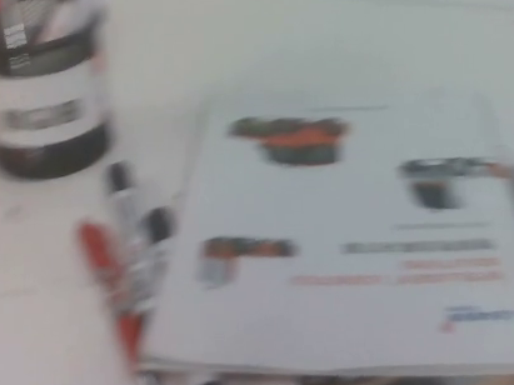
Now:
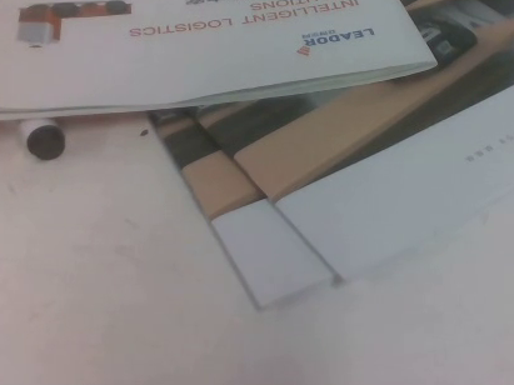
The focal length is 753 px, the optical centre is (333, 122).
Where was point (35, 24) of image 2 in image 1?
[214, 261]
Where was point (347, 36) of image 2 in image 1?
[488, 316]
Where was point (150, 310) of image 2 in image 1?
out of view
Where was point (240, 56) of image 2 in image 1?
[387, 323]
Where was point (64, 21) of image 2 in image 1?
[238, 260]
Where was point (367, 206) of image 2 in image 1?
out of view
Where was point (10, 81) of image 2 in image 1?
[189, 323]
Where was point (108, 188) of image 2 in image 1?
out of view
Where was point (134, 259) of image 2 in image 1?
out of view
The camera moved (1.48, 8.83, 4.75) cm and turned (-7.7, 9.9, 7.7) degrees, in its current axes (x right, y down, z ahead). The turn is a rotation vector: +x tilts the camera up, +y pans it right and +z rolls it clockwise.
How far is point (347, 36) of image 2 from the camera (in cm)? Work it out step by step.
Same point in image 1: (488, 316)
Lens distortion: small
With the camera's turn undone = (488, 316) rotated by (7.7, -9.9, -7.7) degrees = (371, 195)
Disparity in y = 195 - 36 = 159 px
Pixels from centre = 195 - 122 = 73 px
Depth = (focal length * move down - pixels from centre * move ahead) / disparity = (753 * 8.83 - 73 * 4.75) / 159 = (6648.99 - 346.75) / 159 = 6302.24 / 159 = 39.6 cm
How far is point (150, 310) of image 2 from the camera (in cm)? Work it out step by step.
Same point in image 1: out of view, so can't triangulate
Estimated depth: about 26.9 cm
